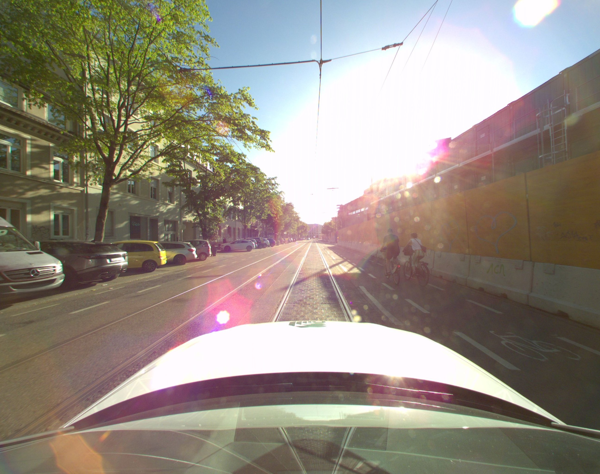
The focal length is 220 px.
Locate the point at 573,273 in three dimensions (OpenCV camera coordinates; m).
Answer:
(5.12, 0.71, 4.26)

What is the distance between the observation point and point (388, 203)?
2868cm

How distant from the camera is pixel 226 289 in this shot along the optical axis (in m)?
6.81

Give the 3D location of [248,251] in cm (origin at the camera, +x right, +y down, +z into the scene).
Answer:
(-708, 194, 2866)

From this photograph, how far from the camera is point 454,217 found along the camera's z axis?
25.5 feet

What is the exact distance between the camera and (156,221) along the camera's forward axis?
20649 mm

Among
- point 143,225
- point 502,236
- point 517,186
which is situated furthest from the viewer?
point 143,225

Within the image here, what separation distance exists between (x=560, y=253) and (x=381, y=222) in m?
11.7

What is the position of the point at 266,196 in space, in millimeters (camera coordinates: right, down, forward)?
(-5465, -5570, 32505)

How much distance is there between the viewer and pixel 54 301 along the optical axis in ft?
21.3

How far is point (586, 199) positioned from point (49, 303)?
1268 centimetres

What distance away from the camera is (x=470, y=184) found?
15556 mm

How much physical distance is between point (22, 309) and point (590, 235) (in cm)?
1263

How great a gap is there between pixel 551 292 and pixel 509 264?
1.12 metres

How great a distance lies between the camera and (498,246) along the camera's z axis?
19.8ft

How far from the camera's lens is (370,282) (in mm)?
7776

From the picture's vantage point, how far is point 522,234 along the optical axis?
17.5 ft

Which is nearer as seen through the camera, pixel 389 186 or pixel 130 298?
pixel 130 298

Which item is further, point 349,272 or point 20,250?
point 349,272

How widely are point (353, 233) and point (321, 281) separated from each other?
67.2 feet

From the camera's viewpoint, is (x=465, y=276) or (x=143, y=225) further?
(x=143, y=225)

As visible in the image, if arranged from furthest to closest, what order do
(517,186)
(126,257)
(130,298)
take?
(126,257), (130,298), (517,186)

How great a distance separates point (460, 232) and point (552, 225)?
2.93m
